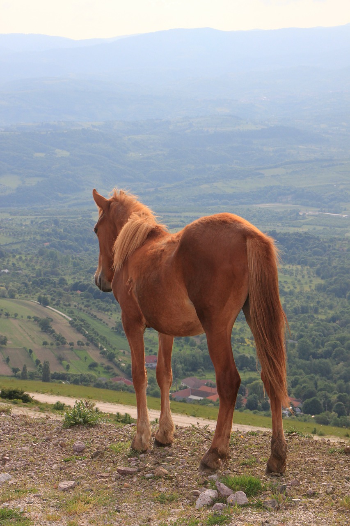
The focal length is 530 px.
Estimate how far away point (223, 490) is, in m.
5.855
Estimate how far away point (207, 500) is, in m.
5.785
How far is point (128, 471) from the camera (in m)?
7.023
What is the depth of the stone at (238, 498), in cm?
562.9
